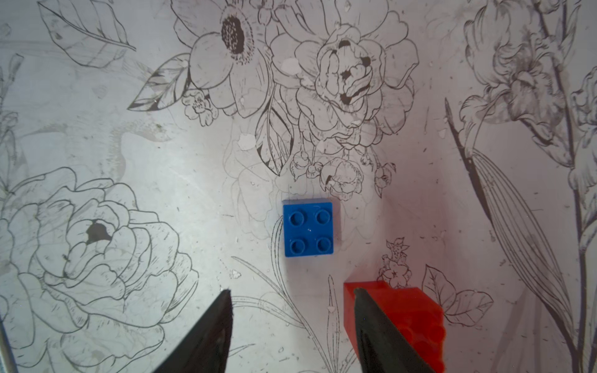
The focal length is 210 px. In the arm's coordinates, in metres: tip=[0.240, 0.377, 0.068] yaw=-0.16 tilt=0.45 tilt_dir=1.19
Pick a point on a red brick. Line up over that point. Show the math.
Red brick: pixel (417, 313)
Going straight down, the gripper lands at: (287, 255)
Gap right in the image ≈ 0.063 m
Gap up in the image ≈ -0.011 m
Image right, in the arm's axes = (cos(yaw), sin(yaw)) = (cos(-0.16), sin(-0.16)) = (0.987, -0.159)
Image up, in the arm's axes = (-sin(yaw), cos(yaw)) = (0.159, 0.987)
Move = gap right × image right + gap up × image up = 0.063 × (0.987, -0.159) + (-0.011) × (0.159, 0.987) = (0.060, -0.021) m
New position = tip + move = (0.240, 0.377) + (0.060, -0.021) = (0.300, 0.356) m
Length of the move = √(0.060² + (-0.021)²) = 0.064 m
Lined up to begin with (within 0.02 m)? 0.064 ≥ 0.02, so no
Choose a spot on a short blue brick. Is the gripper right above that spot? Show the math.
Short blue brick: pixel (308, 229)
Going straight down, the gripper lands at: (287, 255)
Gap right in the image ≈ 0.011 m
Gap up in the image ≈ 0.023 m
Image right, in the arm's axes = (cos(yaw), sin(yaw)) = (cos(-0.16), sin(-0.16)) = (0.987, -0.159)
Image up, in the arm's axes = (-sin(yaw), cos(yaw)) = (0.159, 0.987)
Move = gap right × image right + gap up × image up = 0.011 × (0.987, -0.159) + 0.023 × (0.159, 0.987) = (0.015, 0.021) m
New position = tip + move = (0.240, 0.377) + (0.015, 0.021) = (0.255, 0.398) m
Length of the move = √(0.015² + 0.021²) = 0.026 m
Lined up (within 0.02 m)? 0.026 ≥ 0.02, so no
